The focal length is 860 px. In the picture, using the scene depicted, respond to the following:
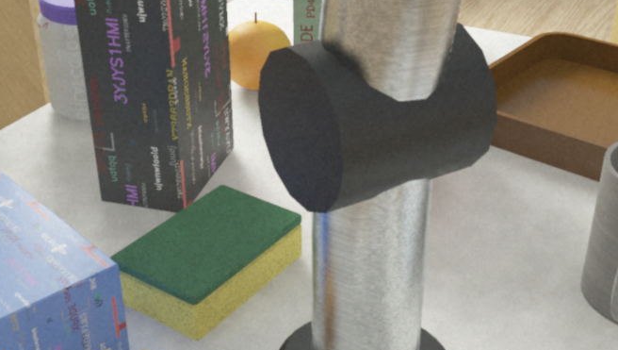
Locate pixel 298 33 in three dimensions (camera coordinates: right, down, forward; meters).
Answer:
(-0.009, -0.116, 0.704)

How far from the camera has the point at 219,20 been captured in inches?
23.74

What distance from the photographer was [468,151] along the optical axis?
34.0 centimetres

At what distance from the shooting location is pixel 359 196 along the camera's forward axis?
32.6 centimetres

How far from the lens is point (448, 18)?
30.2 cm

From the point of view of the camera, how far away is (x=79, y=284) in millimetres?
400

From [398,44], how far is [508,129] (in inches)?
14.95

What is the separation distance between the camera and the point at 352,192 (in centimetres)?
31.8

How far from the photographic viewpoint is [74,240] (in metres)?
0.429

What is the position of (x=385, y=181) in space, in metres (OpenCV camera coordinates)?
(0.029, 0.002, 0.324)

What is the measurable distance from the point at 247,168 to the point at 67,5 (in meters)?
0.189

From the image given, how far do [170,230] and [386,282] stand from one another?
0.639ft

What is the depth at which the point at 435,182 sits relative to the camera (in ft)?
2.055

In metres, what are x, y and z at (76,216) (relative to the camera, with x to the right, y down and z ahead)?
(-0.158, 0.028, 0.587)

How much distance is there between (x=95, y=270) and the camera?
16.03 inches
